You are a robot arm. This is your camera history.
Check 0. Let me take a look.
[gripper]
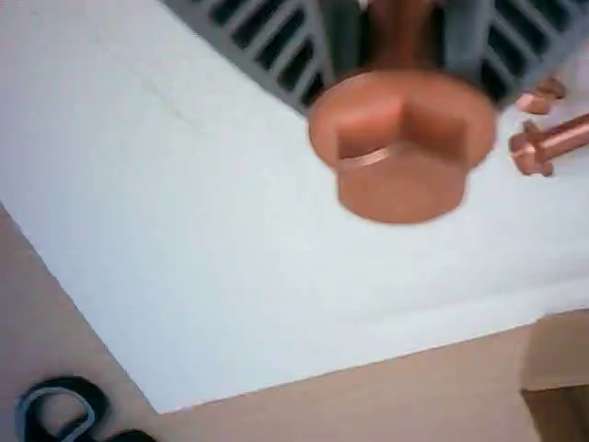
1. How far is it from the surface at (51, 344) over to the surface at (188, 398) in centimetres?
roughly 9.4 cm
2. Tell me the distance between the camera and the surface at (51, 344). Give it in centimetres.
roughly 26.2 cm
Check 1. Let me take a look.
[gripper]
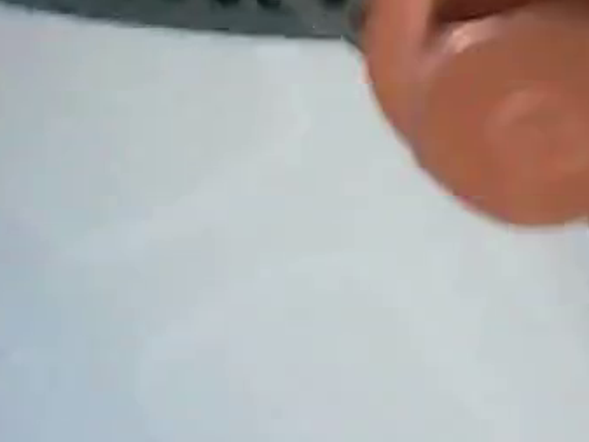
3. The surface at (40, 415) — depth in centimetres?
roughly 23.9 cm
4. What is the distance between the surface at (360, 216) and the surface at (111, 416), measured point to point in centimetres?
roughly 10.4 cm
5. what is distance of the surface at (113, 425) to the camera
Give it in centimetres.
roughly 23.8 cm
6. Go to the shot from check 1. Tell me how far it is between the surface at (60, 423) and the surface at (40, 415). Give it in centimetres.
roughly 0.6 cm
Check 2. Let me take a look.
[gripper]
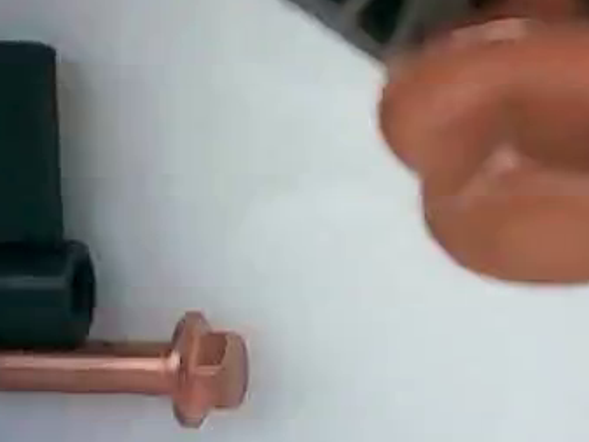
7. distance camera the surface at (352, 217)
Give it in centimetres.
roughly 31.4 cm
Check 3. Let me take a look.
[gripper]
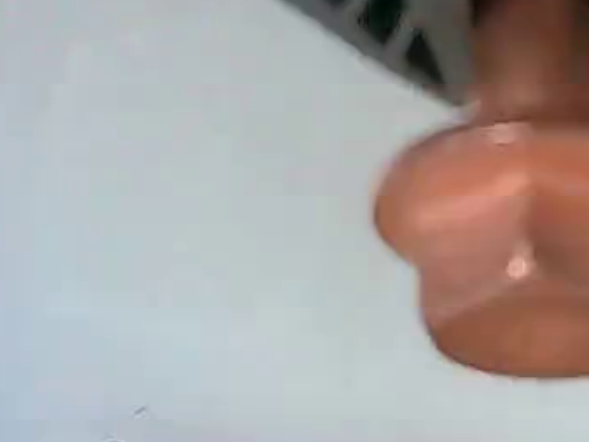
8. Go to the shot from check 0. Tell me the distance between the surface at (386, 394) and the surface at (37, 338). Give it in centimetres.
roughly 21.8 cm
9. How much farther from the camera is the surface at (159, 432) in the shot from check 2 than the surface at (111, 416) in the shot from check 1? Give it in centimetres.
6.4 cm
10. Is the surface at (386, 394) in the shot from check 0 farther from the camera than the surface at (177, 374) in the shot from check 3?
no
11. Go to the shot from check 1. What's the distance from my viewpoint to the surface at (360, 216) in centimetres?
roughly 27.2 cm
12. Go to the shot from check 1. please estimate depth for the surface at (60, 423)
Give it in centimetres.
roughly 23.8 cm
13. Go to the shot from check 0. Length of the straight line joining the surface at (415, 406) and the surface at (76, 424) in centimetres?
roughly 19.9 cm
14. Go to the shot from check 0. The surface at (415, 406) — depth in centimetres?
roughly 24.2 cm
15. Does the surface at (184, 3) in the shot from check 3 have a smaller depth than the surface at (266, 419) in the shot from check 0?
no
